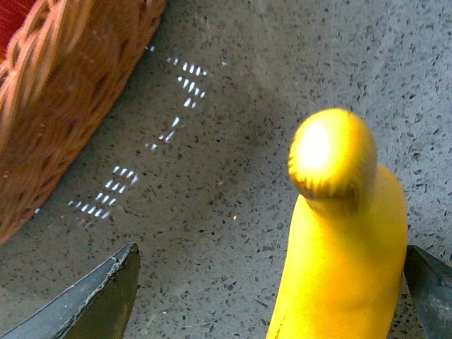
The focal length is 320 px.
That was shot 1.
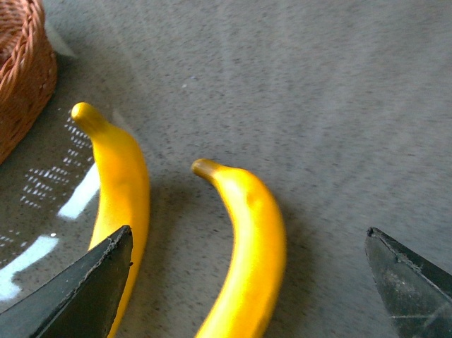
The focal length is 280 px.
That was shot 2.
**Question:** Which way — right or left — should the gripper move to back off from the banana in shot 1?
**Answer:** left

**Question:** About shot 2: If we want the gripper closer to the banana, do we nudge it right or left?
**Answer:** left

